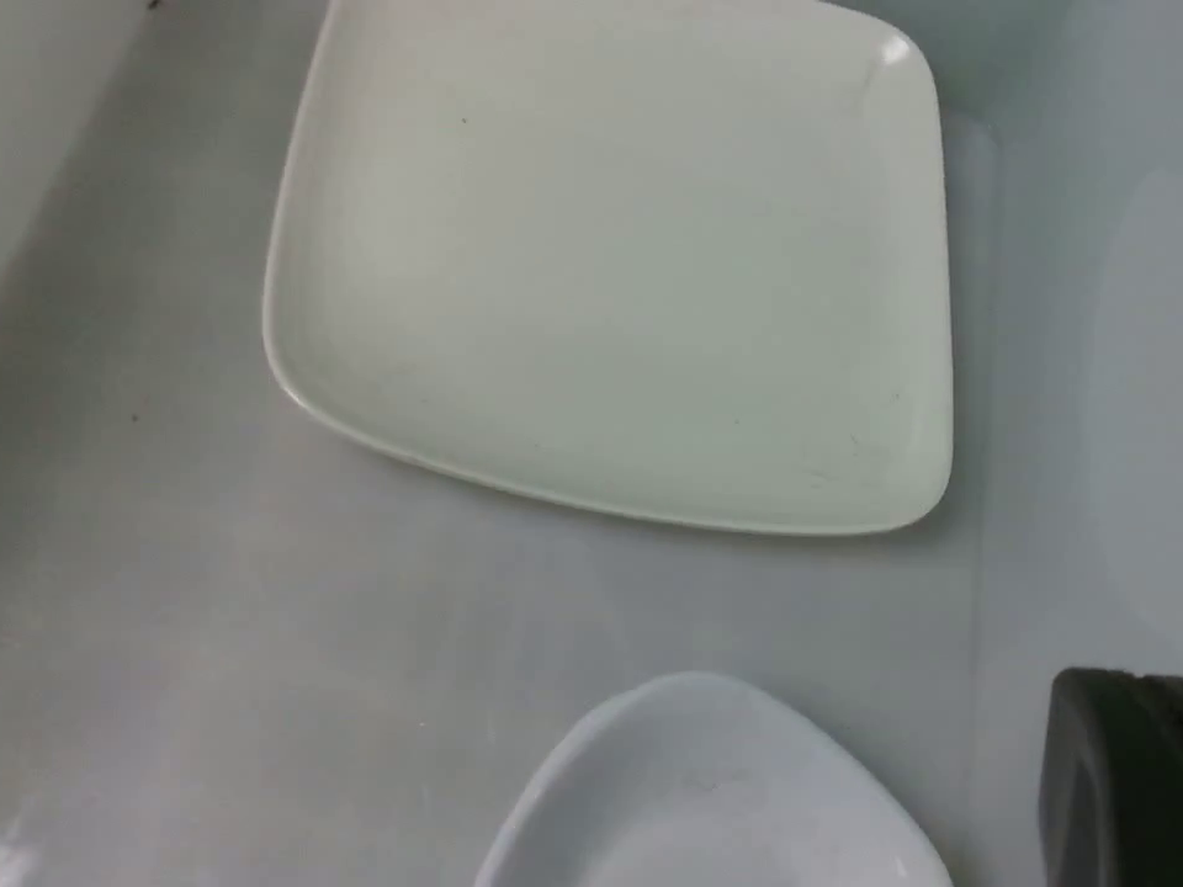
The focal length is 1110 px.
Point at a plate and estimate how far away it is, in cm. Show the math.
Pixel: (605, 291)
Opposite edges: (269, 267), (947, 267)
Size in pixels = 947 - 269 = 678 px
Physical size ≈ 24.0 cm
Depth = focal length · physical size / size in pixels = 1110 · 24.0 / 678 = 39.3 cm
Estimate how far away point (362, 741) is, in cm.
32.2
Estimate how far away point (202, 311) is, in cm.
35.7
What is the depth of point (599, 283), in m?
0.40
